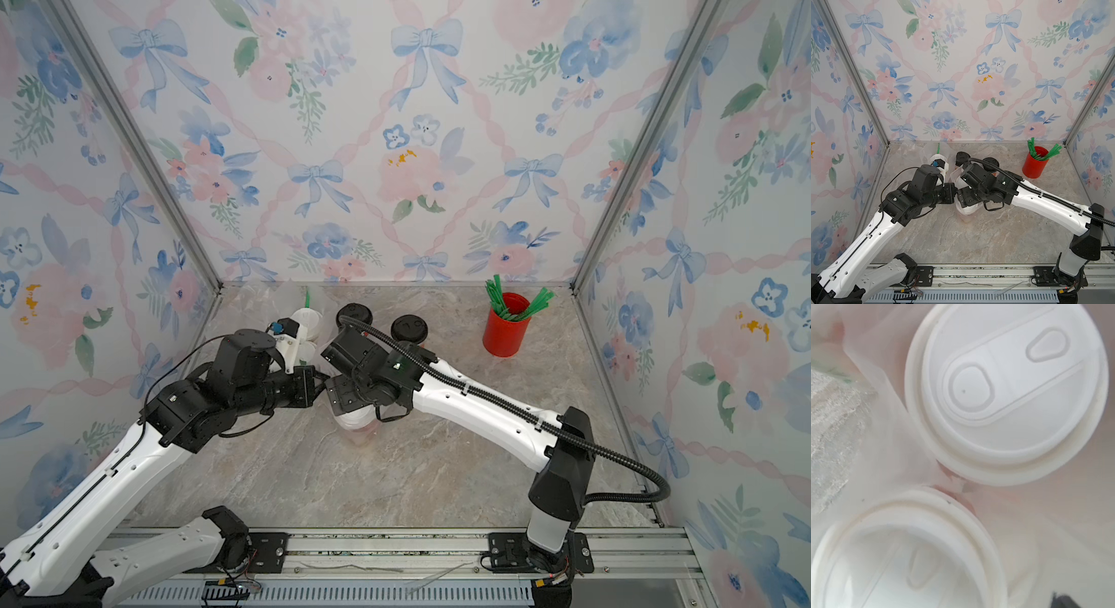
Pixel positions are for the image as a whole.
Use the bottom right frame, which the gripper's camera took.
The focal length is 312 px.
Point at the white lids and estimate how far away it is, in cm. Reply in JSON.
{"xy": [1006, 384], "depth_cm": 13.7}
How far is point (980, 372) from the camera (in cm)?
13.8
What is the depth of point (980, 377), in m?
0.14
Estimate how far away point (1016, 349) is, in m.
0.14
